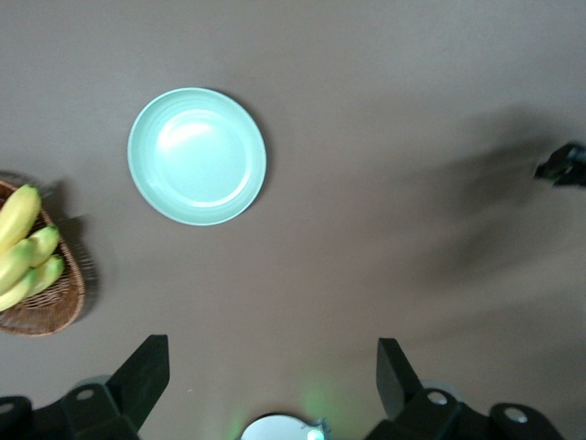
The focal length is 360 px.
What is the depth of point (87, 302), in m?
0.62
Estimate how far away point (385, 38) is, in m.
0.49
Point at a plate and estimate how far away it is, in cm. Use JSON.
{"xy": [196, 146], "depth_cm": 52.8}
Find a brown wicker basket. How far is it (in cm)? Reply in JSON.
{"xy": [48, 312], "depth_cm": 60.4}
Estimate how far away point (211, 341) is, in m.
0.65
